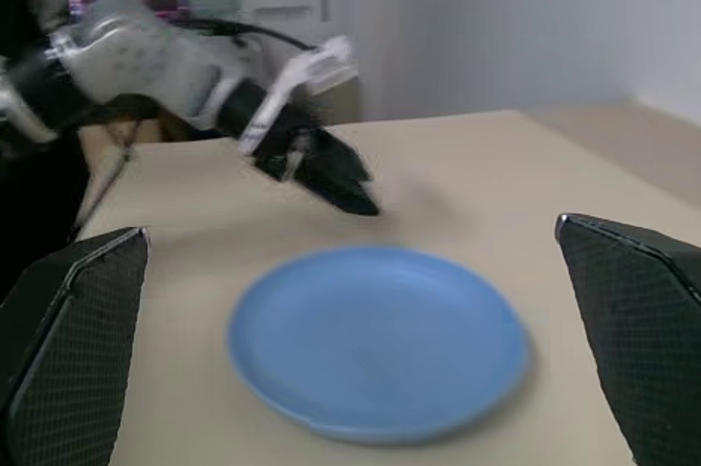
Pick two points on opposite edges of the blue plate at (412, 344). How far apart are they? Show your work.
Actual span ≈ 18.0 cm
Endpoints: (227, 344), (530, 344)
Span in the image = 530 - 227 = 303 px
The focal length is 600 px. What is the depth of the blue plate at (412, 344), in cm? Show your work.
Depth = focal length × actual span / span in the image = 600 × 18.0 / 303 = 35.6 cm
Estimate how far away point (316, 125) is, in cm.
44.9
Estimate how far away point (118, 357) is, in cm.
8.3
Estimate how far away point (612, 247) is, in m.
0.084
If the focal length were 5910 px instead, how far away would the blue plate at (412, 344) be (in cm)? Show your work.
Depth = focal length × actual span / span in the image = 5910 × 18.0 / 303 = 351.1 cm
